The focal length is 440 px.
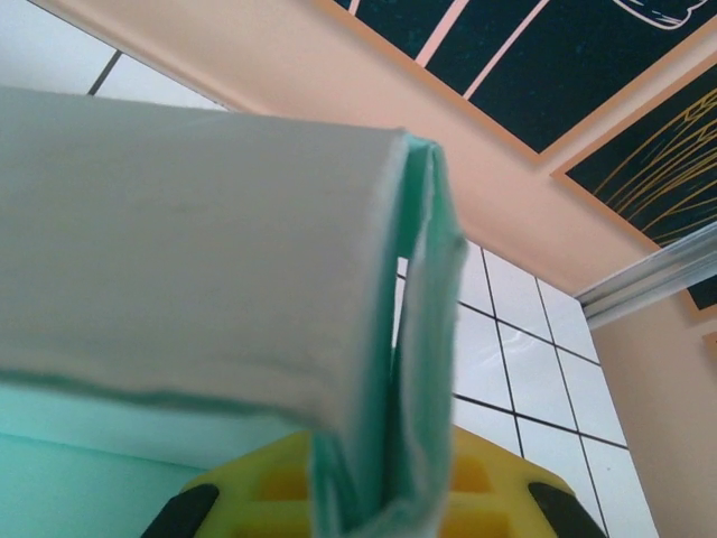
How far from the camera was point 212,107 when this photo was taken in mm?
364

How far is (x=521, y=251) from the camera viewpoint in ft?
1.837

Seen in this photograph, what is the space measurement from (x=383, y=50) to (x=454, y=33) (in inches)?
2.33

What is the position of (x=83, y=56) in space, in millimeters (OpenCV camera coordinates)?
(-197, -156, 314)

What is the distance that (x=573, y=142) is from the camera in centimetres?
44.3

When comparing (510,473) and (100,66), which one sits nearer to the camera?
(510,473)

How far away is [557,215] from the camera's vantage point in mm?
520

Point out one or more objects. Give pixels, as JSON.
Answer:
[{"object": "paper box", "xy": [192, 258]}]

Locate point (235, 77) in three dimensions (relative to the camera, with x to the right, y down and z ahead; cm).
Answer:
(-10.7, -17.1, 38.6)

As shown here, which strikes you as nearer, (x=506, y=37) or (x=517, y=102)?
(x=506, y=37)

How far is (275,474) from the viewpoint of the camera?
0.229 feet

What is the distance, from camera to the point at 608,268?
1.952 feet

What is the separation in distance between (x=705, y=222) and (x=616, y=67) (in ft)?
0.886

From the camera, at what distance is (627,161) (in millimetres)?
460

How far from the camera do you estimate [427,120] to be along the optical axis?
0.423 metres

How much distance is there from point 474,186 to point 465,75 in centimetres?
12.8

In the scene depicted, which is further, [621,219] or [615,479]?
[621,219]

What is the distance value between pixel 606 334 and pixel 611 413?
0.445 ft
